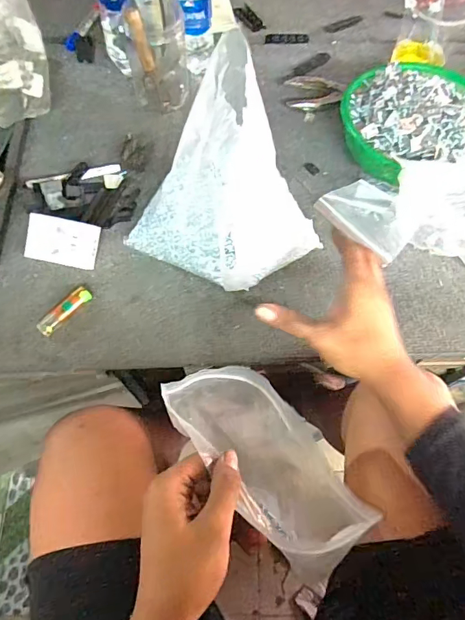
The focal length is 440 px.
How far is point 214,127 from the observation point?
18.99 inches

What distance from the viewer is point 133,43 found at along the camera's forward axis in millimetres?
633

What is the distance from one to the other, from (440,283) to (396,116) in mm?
240

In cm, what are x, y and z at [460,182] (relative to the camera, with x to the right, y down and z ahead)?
(28.9, -16.2, 56.2)

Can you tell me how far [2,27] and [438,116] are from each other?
23.08 inches

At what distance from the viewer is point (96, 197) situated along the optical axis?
2.144ft

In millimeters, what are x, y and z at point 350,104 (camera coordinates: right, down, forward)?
(172, -301, 649)

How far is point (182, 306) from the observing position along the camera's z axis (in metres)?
0.594

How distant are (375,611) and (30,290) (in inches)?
21.60

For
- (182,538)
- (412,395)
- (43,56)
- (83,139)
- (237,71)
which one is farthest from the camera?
(83,139)

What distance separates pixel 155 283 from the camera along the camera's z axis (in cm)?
60.8

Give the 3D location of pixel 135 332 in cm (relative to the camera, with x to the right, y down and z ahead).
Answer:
(-12.9, 3.0, 58.9)

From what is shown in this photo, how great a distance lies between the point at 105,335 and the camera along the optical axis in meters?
0.585

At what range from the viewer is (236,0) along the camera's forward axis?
853 millimetres

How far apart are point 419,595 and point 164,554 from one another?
26.0cm

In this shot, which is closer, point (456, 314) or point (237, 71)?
point (237, 71)

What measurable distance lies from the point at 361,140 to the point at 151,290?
0.359 metres

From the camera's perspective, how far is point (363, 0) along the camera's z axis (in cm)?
84.0

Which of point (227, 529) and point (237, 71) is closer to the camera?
point (227, 529)

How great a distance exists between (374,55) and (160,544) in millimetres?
821

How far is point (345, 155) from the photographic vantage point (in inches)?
27.62

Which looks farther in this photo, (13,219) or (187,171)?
(13,219)

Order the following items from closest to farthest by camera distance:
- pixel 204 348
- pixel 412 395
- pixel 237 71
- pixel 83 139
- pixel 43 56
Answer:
pixel 412 395 < pixel 237 71 < pixel 204 348 < pixel 43 56 < pixel 83 139
